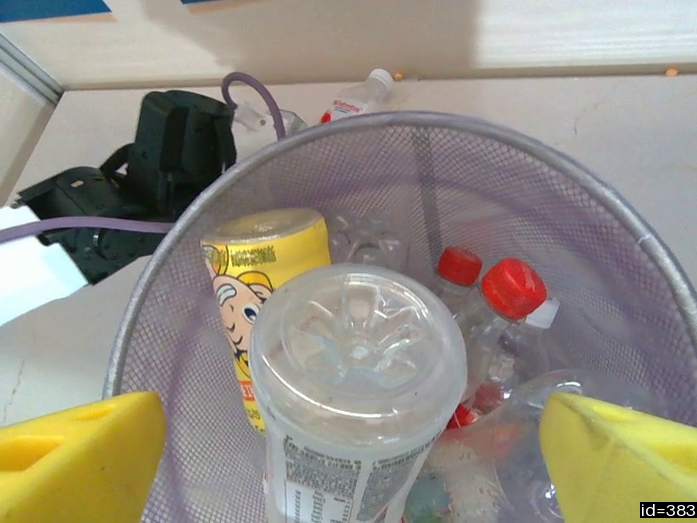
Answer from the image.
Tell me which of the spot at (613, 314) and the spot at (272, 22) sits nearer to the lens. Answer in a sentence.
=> Comparing how far the spot at (613, 314) and the spot at (272, 22) are from the camera, the nearer is the spot at (613, 314).
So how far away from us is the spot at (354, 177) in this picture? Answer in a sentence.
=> In camera coordinates, the spot at (354, 177) has a depth of 26.2 cm.
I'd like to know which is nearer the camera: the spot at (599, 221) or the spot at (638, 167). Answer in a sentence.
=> Looking at the spot at (599, 221) and the spot at (638, 167), what sits nearer the lens is the spot at (599, 221).
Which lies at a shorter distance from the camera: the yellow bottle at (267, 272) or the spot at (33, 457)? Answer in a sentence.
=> Weighing the yellow bottle at (267, 272) against the spot at (33, 457) for camera distance, the nearer is the spot at (33, 457).
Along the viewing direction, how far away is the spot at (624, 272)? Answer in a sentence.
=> Seen from the camera, the spot at (624, 272) lies at a depth of 18.7 cm.
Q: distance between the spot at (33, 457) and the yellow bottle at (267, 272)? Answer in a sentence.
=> As the crow flies, the spot at (33, 457) to the yellow bottle at (267, 272) is 13.7 cm.
